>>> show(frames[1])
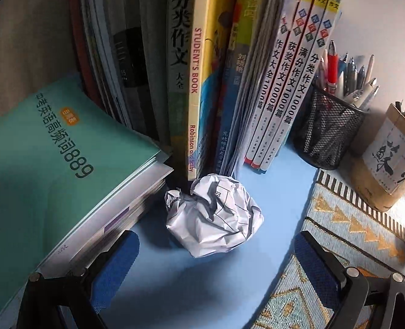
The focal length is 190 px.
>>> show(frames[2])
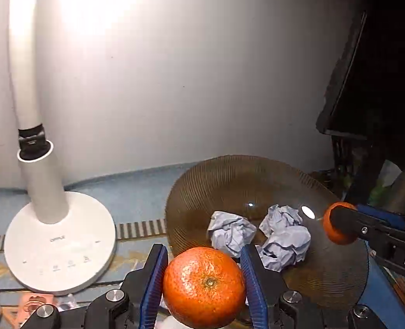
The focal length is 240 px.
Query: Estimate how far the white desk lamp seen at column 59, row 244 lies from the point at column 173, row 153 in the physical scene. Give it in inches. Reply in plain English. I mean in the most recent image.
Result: Looks like 8.5 inches.
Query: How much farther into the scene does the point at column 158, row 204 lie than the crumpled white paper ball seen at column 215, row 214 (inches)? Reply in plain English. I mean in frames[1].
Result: 2.0 inches behind.
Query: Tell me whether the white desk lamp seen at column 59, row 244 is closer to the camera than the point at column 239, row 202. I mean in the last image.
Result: Yes
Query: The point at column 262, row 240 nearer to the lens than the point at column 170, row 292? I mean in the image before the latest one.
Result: No
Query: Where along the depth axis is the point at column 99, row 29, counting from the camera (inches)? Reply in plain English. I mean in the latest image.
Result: About 9.2 inches from the camera.
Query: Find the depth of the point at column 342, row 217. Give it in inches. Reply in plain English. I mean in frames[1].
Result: Looks like 5.9 inches.
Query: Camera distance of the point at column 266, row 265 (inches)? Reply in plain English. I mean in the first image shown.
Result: Depth: 4.6 inches.
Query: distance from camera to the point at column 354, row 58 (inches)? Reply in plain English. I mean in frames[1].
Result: I'd say 6.2 inches.
